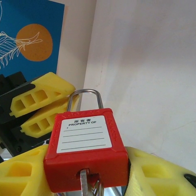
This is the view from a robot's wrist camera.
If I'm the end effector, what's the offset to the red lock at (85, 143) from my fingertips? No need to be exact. left by 0 cm, up by 2 cm, back by 1 cm
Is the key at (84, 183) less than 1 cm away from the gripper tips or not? no
